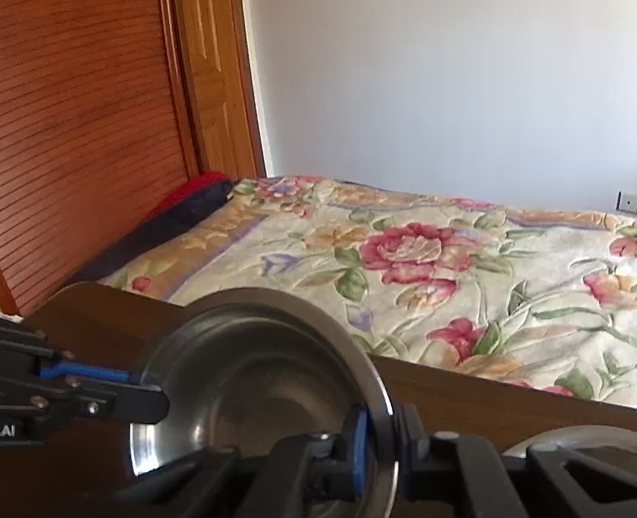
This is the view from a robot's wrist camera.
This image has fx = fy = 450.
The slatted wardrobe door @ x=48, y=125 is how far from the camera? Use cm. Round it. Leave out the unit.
86
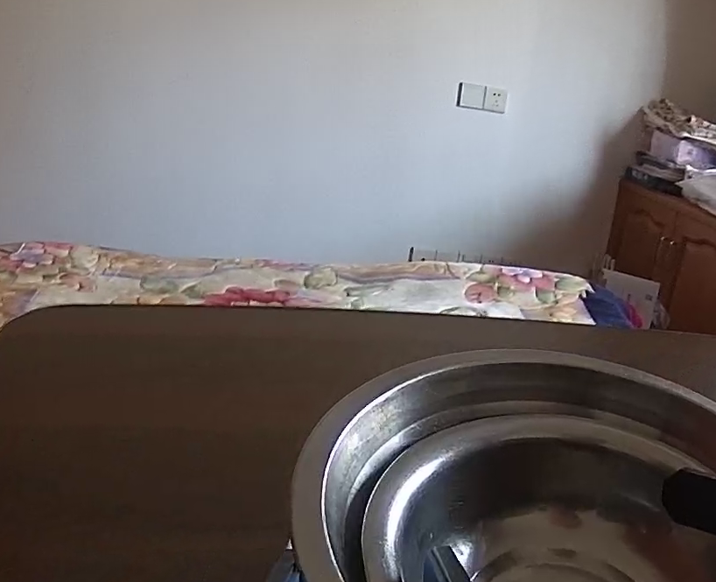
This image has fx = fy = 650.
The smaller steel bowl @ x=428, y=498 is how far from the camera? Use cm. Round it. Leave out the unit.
19
